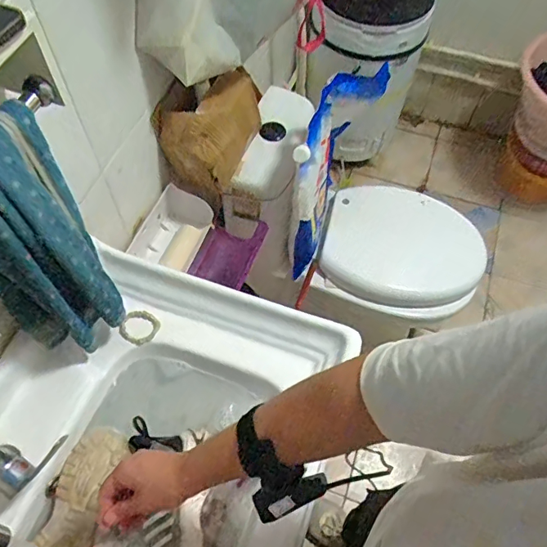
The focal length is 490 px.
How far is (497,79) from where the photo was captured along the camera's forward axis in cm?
199.5

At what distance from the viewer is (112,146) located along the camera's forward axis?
793mm

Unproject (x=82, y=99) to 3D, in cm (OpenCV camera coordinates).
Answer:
(-27.6, -25.1, 70.6)

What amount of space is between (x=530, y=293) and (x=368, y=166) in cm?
72.7

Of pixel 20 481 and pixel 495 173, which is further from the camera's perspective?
pixel 495 173

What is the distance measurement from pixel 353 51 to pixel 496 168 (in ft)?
2.405

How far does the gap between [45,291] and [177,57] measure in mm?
433

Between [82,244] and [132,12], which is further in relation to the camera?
[132,12]

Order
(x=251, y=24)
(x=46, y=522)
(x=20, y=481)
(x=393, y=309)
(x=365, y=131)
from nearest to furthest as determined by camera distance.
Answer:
(x=20, y=481)
(x=46, y=522)
(x=251, y=24)
(x=393, y=309)
(x=365, y=131)

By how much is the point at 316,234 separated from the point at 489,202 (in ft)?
3.348

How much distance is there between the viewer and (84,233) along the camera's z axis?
597 mm

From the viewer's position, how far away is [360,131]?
5.626 feet

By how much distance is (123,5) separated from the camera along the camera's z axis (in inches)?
28.05

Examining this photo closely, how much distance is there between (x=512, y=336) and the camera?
30.0cm

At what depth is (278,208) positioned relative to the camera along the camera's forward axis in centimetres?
107.6

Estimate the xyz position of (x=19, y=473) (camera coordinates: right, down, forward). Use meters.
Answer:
(-0.305, 0.241, 0.579)

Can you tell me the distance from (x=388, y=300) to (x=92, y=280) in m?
0.806

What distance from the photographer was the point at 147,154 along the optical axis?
895mm

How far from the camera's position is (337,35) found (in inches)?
50.58

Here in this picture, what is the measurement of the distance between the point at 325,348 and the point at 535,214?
1463 millimetres

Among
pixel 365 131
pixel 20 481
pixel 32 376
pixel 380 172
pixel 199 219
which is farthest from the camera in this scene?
pixel 380 172

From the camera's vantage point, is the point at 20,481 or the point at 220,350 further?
the point at 220,350

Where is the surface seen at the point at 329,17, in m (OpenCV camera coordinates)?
(0.139, -0.641, 1.236)
